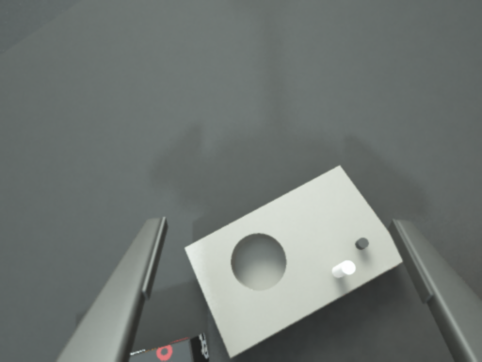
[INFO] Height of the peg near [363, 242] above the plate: 0.7cm
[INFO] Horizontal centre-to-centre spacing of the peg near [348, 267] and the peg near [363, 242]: 2.0cm
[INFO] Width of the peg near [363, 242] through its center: 0.6cm
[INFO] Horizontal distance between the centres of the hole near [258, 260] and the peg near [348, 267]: 4.4cm
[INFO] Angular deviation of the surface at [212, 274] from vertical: 90°
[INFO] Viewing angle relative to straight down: 23°
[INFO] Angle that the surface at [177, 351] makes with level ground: 0°
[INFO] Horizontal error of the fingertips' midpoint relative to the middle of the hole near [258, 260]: 1.6cm
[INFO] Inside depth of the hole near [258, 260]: 1.6cm
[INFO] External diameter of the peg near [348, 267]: 0.6cm
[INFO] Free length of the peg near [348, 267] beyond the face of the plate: 2.9cm
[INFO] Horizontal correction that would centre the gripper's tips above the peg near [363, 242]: 4.5cm
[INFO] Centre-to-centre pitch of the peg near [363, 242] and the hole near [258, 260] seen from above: 5.8cm
